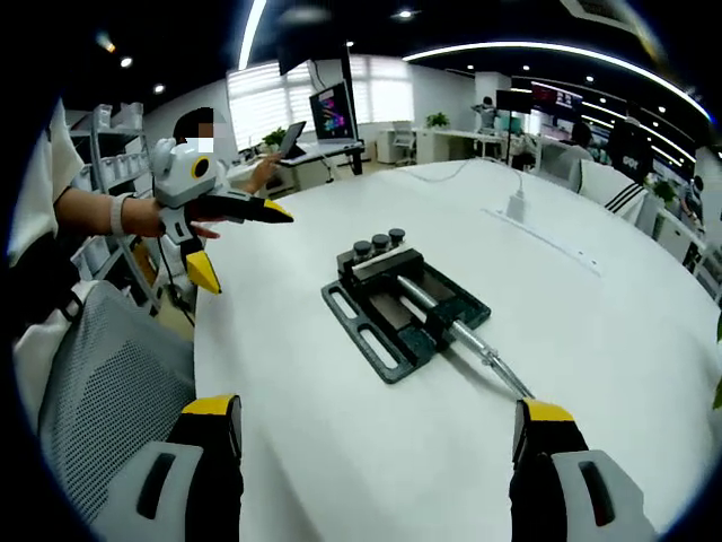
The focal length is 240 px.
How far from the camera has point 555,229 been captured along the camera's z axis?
1.273 feet

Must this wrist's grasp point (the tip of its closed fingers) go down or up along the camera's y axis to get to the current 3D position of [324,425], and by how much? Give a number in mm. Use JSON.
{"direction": "down", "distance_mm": 49}

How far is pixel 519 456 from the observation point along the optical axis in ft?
0.208

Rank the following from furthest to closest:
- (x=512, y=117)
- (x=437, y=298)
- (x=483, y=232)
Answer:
1. (x=512, y=117)
2. (x=483, y=232)
3. (x=437, y=298)

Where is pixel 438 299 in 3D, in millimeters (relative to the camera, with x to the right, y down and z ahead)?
(65, 13, 229)

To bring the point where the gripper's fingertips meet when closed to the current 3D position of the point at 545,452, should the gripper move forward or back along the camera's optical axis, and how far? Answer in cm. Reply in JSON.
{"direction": "back", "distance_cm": 7.3}

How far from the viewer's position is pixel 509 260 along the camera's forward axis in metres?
0.314

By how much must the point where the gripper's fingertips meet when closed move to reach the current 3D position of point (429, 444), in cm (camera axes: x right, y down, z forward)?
(3.8, 5.5, 2.1)

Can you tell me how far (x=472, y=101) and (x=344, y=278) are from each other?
6328 millimetres

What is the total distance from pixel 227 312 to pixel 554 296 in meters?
0.434

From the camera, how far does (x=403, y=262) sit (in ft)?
0.823

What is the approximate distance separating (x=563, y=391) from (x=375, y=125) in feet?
16.277

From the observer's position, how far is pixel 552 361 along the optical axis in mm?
180

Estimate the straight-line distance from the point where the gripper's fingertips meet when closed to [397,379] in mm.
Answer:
69

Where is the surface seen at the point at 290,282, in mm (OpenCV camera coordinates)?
(-112, -5, 315)

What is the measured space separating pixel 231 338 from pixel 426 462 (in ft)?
0.790

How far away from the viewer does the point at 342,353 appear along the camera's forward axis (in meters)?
0.220

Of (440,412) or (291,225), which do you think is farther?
(291,225)

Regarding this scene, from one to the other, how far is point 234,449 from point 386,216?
17.64 inches

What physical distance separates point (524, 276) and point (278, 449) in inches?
13.63

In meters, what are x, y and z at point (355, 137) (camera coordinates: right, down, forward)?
(-0.056, -0.509, 0.703)

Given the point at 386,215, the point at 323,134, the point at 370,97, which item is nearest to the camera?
the point at 386,215

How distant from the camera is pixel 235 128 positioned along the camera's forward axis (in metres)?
2.929

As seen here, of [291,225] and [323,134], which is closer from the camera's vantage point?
[291,225]

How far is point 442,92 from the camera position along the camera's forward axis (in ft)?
12.491

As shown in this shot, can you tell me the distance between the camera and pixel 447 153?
3.384 meters
